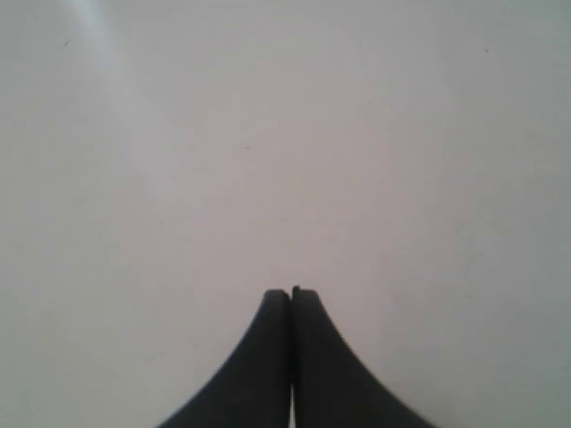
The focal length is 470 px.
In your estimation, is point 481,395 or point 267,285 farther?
point 267,285

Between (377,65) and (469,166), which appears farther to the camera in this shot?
(377,65)

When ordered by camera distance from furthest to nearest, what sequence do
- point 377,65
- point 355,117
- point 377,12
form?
point 377,12 → point 377,65 → point 355,117

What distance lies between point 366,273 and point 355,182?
0.066m

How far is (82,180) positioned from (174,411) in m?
0.171

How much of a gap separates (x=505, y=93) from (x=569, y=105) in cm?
4.1

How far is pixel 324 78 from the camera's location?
0.366 m

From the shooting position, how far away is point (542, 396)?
20.2cm

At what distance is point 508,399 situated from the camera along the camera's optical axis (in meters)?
0.203

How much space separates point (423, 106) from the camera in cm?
33.4

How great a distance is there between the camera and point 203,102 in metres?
0.359

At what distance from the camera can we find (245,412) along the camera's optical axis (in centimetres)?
6.8

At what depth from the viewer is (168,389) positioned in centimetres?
21.8

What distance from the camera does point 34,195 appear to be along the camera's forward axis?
1.008 feet

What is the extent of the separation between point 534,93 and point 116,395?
32.4 cm

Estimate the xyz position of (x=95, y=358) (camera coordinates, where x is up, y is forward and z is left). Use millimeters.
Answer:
(-70, 231, 91)

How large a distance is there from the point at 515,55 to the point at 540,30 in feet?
0.151

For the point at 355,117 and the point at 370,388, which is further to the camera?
the point at 355,117

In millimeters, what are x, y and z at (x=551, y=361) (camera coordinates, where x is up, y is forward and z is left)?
(-65, 211, -117)

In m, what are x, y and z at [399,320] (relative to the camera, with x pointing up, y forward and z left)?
(-0.051, 0.230, -0.055)

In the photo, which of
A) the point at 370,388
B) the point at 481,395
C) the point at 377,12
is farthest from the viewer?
the point at 377,12

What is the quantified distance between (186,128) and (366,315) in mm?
191

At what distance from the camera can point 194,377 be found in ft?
0.724
